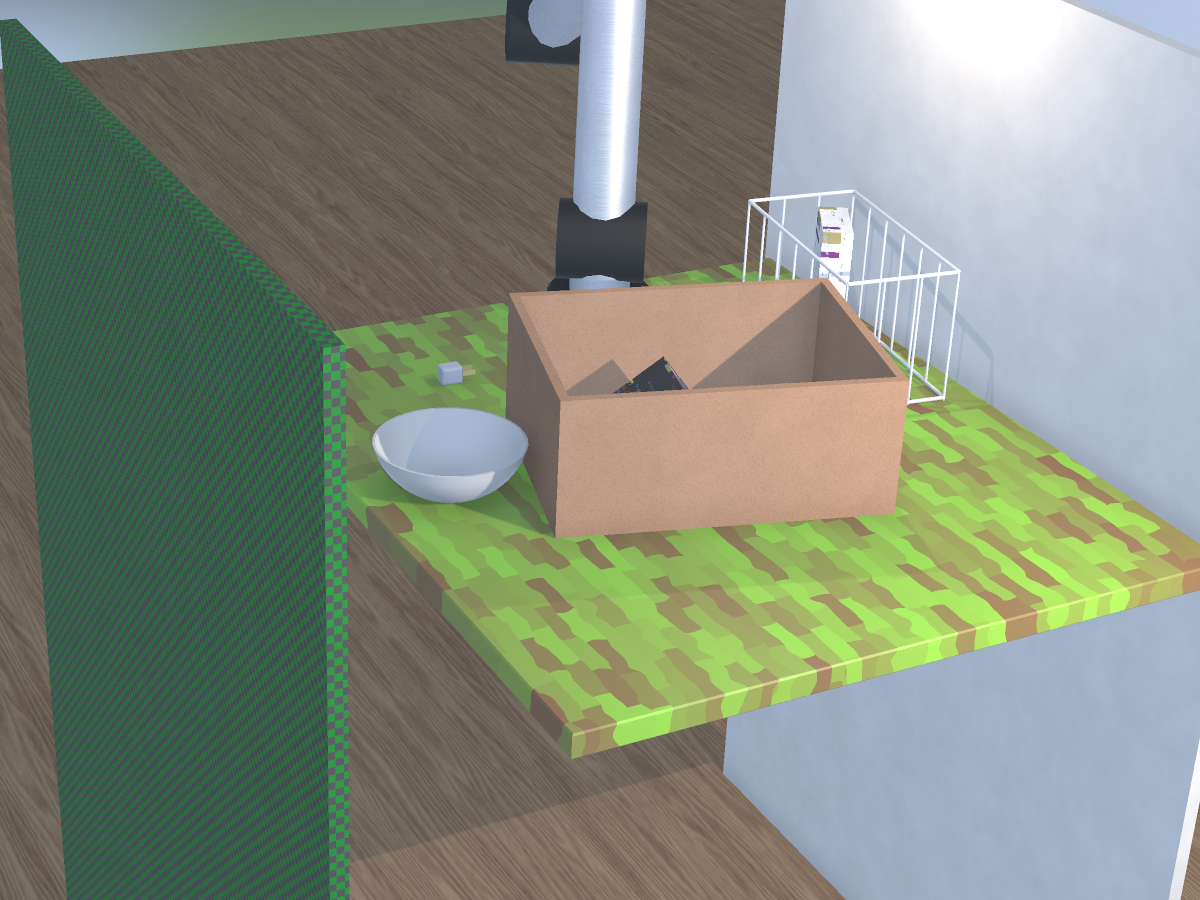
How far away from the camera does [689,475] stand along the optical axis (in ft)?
8.40

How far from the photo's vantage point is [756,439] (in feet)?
8.39

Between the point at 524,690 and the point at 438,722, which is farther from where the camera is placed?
the point at 438,722

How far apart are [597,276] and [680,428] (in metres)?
0.58

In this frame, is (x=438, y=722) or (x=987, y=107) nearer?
(x=987, y=107)

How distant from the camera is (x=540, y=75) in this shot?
702.5 centimetres

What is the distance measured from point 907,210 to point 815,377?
0.30m

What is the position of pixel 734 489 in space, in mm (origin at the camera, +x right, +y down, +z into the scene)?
(152, 45, 2582)

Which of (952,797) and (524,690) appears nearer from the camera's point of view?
(524,690)

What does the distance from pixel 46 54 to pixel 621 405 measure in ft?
2.47

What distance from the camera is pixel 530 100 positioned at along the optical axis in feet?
22.33

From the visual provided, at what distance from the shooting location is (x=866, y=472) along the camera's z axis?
2.61 meters

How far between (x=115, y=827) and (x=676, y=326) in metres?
0.94

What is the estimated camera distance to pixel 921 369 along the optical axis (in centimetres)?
300.7

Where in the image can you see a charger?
[453,372]

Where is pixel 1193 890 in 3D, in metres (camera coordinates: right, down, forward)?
(0.914, 0.679, 3.531)

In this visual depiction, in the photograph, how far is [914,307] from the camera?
9.731ft

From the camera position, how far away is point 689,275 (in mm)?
3259
